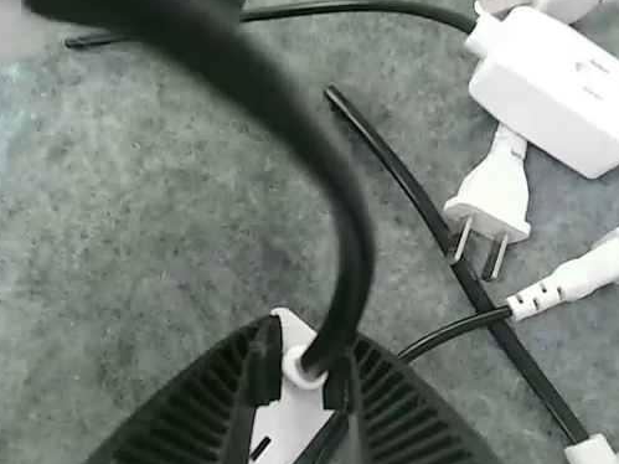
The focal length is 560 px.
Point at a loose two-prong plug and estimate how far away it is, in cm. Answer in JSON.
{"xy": [490, 207], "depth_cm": 15.9}
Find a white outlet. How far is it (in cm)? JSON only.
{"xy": [558, 88], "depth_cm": 15.2}
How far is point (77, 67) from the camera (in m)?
0.178
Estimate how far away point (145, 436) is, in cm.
8.9
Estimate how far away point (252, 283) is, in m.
0.167
